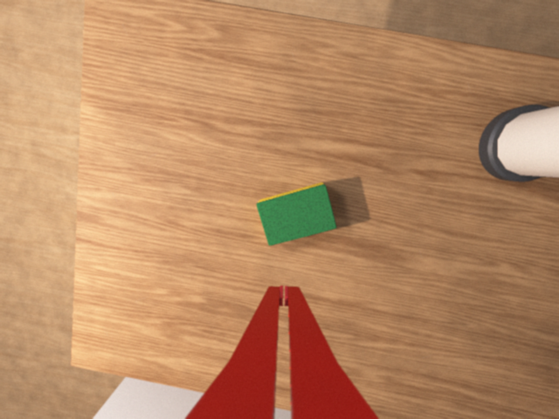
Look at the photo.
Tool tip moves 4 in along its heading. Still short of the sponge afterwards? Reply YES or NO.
YES
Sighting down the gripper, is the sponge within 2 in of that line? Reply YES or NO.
YES
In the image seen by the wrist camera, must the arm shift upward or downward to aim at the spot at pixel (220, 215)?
Up
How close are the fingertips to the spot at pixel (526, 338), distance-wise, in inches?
17.6 in
